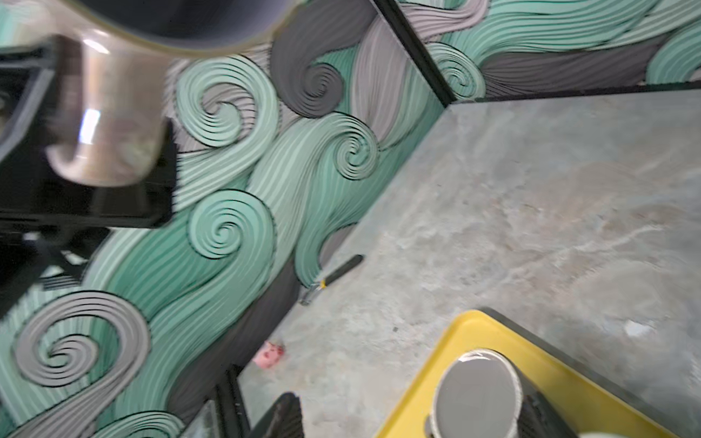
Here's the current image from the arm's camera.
quick check: the point at (334,395) or the point at (202,301) closer to cam?
Answer:
The point at (334,395).
Need to know the nearer one: the point at (329,180) or the point at (636,32).
Answer:
The point at (636,32).
The point at (202,301) and the point at (276,212): distance in cm?
Answer:
20.8 cm.
The point at (202,217) — depth in cm?
Answer:
72.6 cm.
Find the distance between the point at (202,217) and the point at (480,107). Answer in cm.
Answer:
58.6 cm.
I'd like to know the distance between the point at (636,32) and the point at (334,395). Answer in cm.
Answer:
63.6 cm.
I'd like the distance from the camera to the point at (480,107). Answer in cm.
Answer:
73.2 cm.
depth of the point at (276,212)
Answer in cm.
Answer:
78.0 cm.
